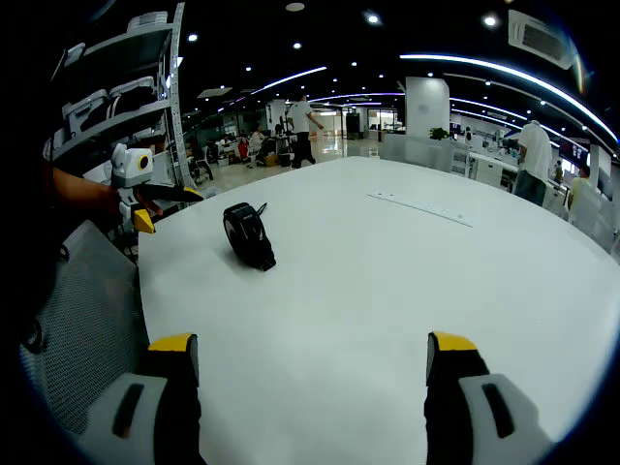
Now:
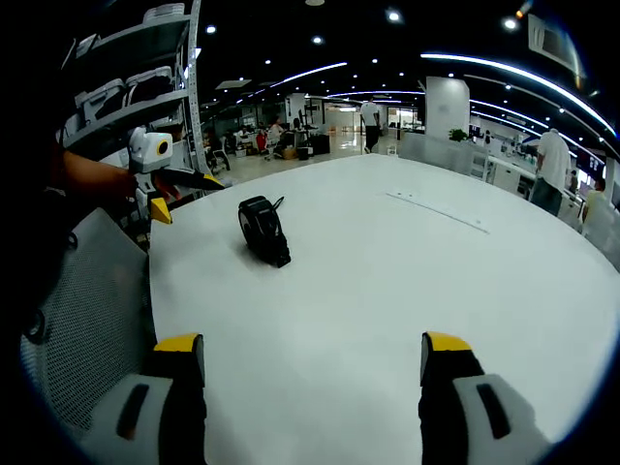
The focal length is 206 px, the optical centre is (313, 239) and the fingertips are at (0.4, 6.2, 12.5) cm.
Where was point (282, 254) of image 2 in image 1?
[267, 258]
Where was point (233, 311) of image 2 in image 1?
[224, 314]
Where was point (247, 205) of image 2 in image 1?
[231, 212]
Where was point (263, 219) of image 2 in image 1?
[248, 224]
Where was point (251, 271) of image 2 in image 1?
[238, 276]
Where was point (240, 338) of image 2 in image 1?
[232, 340]
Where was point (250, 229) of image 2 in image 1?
[235, 235]
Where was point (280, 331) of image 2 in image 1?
[270, 332]
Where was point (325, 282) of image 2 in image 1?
[312, 282]
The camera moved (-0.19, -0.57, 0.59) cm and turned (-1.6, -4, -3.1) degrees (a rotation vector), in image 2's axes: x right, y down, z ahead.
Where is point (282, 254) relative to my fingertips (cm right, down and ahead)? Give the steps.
Same point in image 1: (267, 258)
Lens distortion: small
With the camera's turn undone = (267, 258) rotated by (1.6, 4, 3.1) degrees = (281, 250)
Parallax in y = 250 - 254 = -4 px, too small to triangulate
Depth ≈ 29.5 cm
Right of the camera = (x - centre x) * depth / focal length = (282 - 313) * 29.5 / 206 = -4.4 cm
Down from the camera = (y - centre y) * depth / focal length = (254 - 239) * 29.5 / 206 = 2.1 cm
From the fingertips = (right, down, depth) - fingertips = (-4.4, 2.1, 29.5) - (0.4, 6.2, 12.5) = (-4.8, -4.1, 17.0) cm
Is that point where the fingertips would close? no
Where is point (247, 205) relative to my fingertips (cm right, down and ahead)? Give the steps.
Same point in image 1: (231, 212)
Lens distortion: small
With the camera's turn undone = (231, 212) rotated by (1.6, 4, 3.1) degrees = (249, 203)
Parallax in x = 249 - 247 = 2 px, too small to triangulate
Depth ≈ 29.0 cm
Right of the camera ≈ -9.7 cm
Down from the camera ≈ -5.0 cm
From the fingertips = (right, down, depth) - fingertips = (-9.7, -5.0, 29.0) - (0.4, 6.2, 12.5) = (-10.1, -11.2, 16.5) cm
Is that point where the fingertips would close? no
